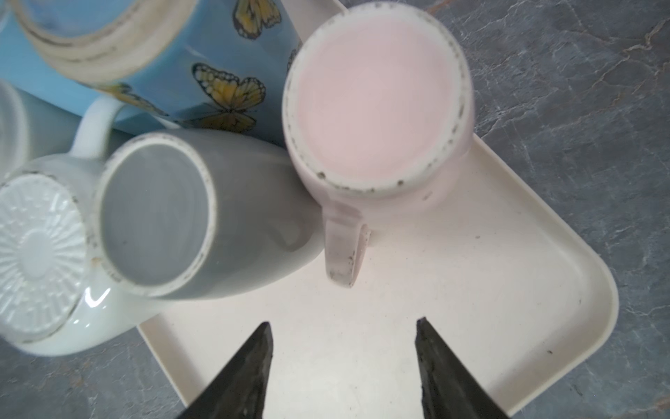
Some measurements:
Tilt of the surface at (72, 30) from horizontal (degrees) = 2
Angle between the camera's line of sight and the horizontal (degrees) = 77
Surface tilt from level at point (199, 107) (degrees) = 89
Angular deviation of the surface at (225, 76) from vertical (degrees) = 2
